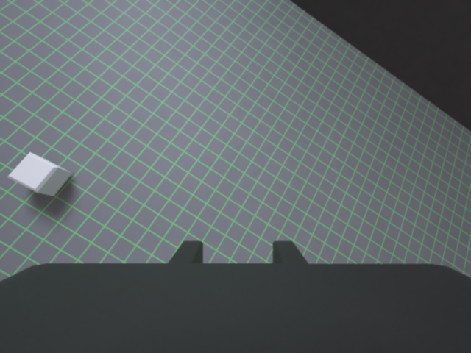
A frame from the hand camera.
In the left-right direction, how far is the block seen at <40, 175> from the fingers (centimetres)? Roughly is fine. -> Left: 11 cm
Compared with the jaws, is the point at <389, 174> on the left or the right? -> Right
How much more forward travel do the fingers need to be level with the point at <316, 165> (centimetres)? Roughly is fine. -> 8 cm
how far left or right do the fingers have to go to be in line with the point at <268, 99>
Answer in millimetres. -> Right: 28 mm
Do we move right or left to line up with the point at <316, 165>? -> Right
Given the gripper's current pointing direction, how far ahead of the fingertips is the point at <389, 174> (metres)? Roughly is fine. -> 0.09 m
